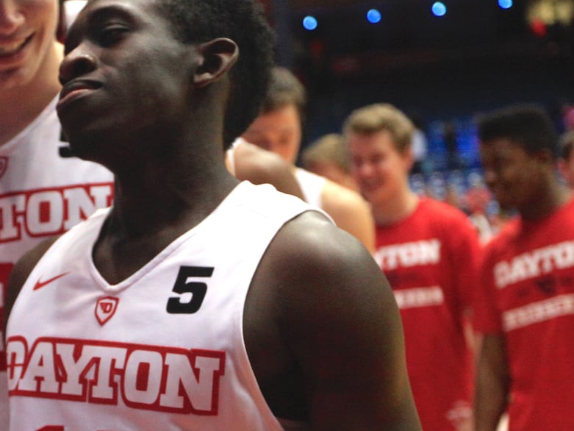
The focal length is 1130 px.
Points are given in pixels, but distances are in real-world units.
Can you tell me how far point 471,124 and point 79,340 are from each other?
73.8 feet

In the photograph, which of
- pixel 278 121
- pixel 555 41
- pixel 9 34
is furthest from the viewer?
pixel 555 41

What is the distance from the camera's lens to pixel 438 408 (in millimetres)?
4864

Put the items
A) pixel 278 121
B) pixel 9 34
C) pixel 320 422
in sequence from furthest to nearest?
1. pixel 278 121
2. pixel 9 34
3. pixel 320 422

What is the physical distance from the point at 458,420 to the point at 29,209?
3170 mm

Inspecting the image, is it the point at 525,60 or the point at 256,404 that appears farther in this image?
the point at 525,60

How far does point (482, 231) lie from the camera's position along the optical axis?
17.9 m

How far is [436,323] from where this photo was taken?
4.90 metres

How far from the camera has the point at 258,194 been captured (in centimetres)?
163

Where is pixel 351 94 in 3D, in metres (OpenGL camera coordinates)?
(1.37, 2.58, -24.16)

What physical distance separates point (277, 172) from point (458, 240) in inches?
113

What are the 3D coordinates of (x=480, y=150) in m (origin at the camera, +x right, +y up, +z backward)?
(0.72, 0.25, -4.30)

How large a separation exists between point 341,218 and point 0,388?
1769 millimetres

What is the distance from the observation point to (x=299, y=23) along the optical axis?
82.5 feet

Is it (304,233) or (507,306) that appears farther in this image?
(507,306)

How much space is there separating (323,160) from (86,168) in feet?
12.1

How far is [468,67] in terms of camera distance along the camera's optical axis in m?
24.7

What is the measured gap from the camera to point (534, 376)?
4207 mm

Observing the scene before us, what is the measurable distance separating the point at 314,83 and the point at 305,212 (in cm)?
2203

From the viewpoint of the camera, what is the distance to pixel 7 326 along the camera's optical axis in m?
1.70

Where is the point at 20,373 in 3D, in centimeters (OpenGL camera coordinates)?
(-38, -23, -163)

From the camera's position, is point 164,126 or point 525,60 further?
point 525,60

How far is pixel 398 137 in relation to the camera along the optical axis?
5150mm
